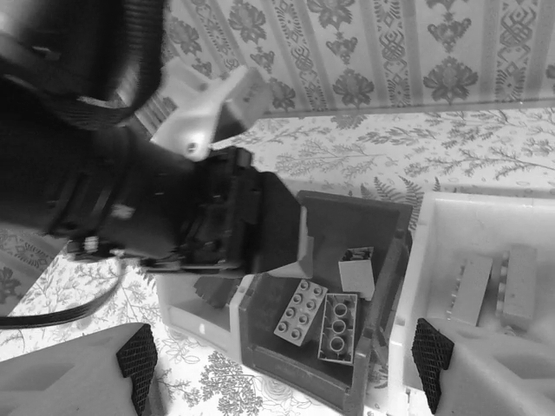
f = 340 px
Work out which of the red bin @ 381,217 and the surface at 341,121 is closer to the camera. red bin @ 381,217
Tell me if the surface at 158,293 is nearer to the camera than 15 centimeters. No.
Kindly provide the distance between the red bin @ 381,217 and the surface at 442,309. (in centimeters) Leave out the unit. 10.1
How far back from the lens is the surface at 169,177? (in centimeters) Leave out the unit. 15.6
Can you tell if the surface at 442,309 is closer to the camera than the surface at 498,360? No.
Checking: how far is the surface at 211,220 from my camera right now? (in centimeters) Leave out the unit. 16.2
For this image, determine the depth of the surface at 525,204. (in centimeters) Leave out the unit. 26.3
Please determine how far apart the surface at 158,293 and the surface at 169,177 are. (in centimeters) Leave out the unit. 25.8
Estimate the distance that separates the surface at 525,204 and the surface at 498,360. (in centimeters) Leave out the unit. 24.7
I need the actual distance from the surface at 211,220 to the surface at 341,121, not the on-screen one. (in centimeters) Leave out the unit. 42.2
